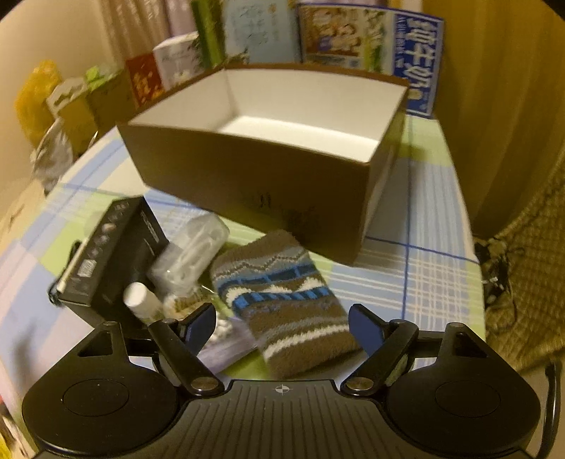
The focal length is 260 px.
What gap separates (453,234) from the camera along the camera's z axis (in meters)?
0.263

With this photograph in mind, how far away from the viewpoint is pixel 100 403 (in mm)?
41

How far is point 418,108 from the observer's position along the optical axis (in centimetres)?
43.3

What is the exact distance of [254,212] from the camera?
270mm

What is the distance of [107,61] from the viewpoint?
1243mm

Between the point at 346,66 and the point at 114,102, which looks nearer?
the point at 346,66

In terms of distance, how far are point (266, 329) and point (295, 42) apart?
1.647ft

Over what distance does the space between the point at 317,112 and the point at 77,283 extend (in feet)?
1.342

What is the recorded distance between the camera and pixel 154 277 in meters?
0.236

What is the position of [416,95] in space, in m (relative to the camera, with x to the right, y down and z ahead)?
(0.266, -0.295, 0.412)

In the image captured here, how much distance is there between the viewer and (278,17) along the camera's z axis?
35.1 centimetres

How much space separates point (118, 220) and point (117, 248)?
3.5cm

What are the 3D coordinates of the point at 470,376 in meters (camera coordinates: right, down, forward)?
(0.050, 0.035, 0.050)

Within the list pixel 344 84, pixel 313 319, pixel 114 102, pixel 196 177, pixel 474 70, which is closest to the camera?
pixel 313 319

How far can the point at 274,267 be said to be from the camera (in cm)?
23.1

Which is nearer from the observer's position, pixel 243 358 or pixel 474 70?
pixel 243 358

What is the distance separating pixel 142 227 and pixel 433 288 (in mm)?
293

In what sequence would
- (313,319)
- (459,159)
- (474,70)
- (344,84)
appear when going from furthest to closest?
(459,159), (474,70), (344,84), (313,319)

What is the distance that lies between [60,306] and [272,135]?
1.357ft

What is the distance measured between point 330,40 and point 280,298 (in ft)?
1.604

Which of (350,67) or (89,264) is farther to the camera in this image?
(350,67)

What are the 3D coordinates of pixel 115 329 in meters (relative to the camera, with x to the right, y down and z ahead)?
(-0.057, 0.029, 0.074)

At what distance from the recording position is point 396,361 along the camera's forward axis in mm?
66
